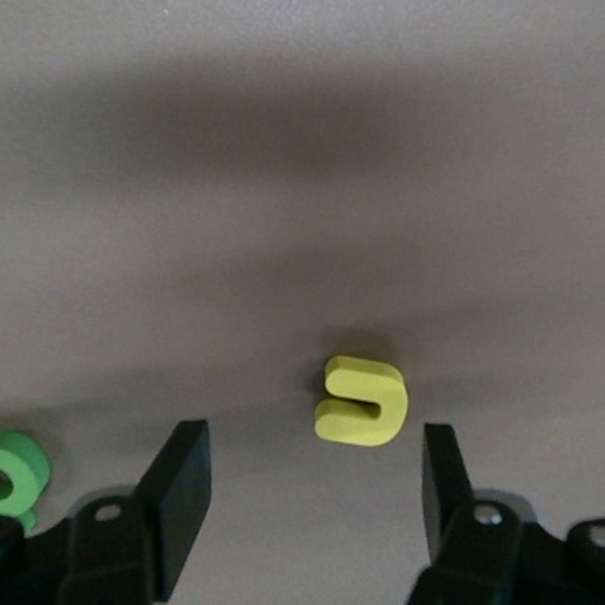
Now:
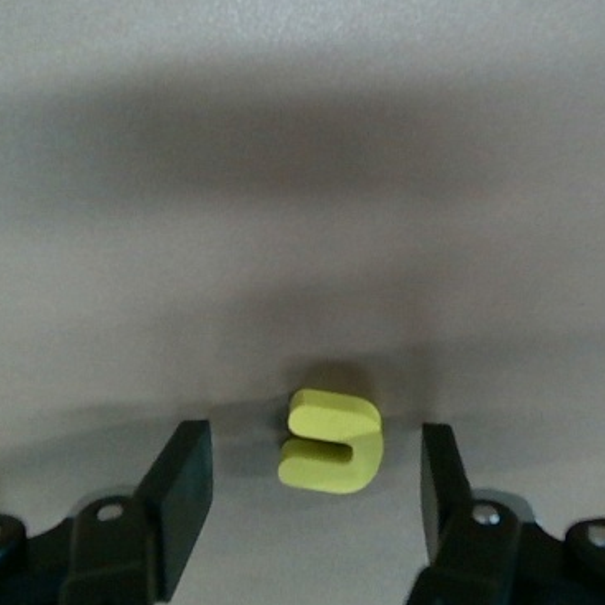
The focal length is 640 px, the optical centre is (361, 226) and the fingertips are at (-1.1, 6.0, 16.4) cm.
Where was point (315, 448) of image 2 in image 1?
[348, 406]
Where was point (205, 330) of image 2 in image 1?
[243, 300]
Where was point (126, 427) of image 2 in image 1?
[179, 389]
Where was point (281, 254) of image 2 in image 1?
[304, 229]
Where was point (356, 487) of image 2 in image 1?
[384, 439]
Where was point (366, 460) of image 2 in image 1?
[393, 416]
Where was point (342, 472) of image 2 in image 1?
[371, 426]
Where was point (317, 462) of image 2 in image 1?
[350, 418]
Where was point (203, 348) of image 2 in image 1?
[248, 318]
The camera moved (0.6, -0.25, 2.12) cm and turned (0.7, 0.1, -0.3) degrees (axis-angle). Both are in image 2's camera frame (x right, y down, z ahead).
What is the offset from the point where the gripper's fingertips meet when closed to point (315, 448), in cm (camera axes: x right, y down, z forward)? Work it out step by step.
Same point in image 1: (348, 406)
Lens distortion: small
Without the rotation = (348, 406) rotated by (-0.7, -0.1, 0.3) degrees = (346, 414)
Disparity in y = 414 - 448 = -34 px
Pixels from centre = 414 - 226 = 188 px
Depth = (focal length * move down - pixels from centre * move ahead) / disparity = (640 * (-0.25) - 188 * 2.12) / (-34) = (-160 - 398.56) / (-34) = -558.56 / (-34) = 16.4 cm
Right of the camera = (x - centre x) * depth / focal length = (315 - 361) * 16.4 / 640 = -1.2 cm
Down from the camera = (y - centre y) * depth / focal length = (448 - 226) * 16.4 / 640 = 5.7 cm
Offset = (right, down, depth) - fingertips = (-1.2, 5.7, 16.4) - (-1.1, 6.0, 16.4) = (-0.1, -0.3, 0.0) cm
Between the fingers? yes
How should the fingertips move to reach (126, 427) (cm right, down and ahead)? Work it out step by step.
Same point in image 1: (179, 389)
Lens distortion: small
Without the rotation = (179, 389) rotated by (-0.7, -0.1, 0.3) degrees = (176, 396)
Disparity in x = 176 - 126 = 50 px
Pixels from centre = 176 - 361 = -185 px
Depth = (focal length * move right - pixels from centre * move ahead) / disparity = (640 * 0.6 - (-185) * 2.12) / 50 = (384 - (-392.2)) / 50 = 776.2 / 50 = 15.5 cm
Right of the camera = (x - centre x) * depth / focal length = (126 - 361) * 15.5 / 640 = -5.7 cm
Down from the camera = (y - centre y) * depth / focal length = (427 - 226) * 15.5 / 640 = 4.9 cm
Offset = (right, down, depth) - fingertips = (-5.7, 4.9, 15.5) - (-1.1, 6.0, 16.4) = (-4.6, -1.1, -0.9) cm
Between the fingers? maybe
